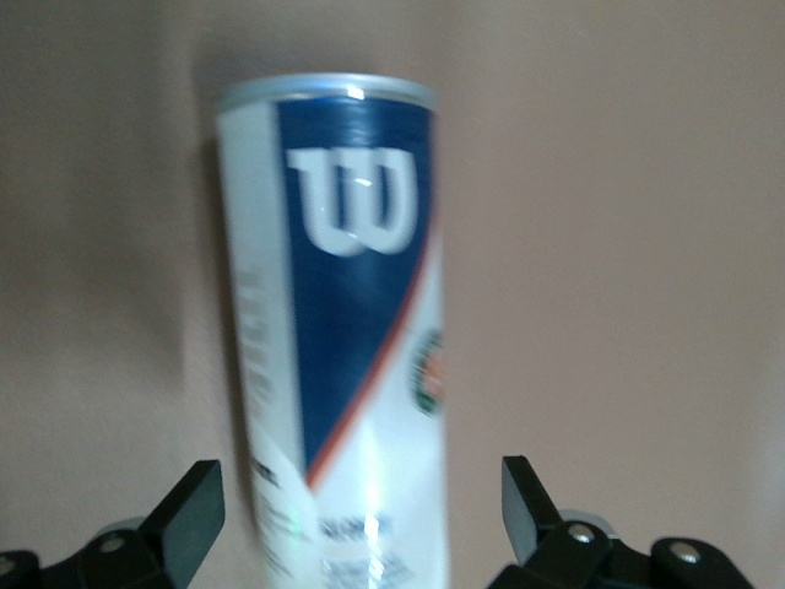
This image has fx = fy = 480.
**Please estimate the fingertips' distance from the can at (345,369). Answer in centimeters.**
3.9

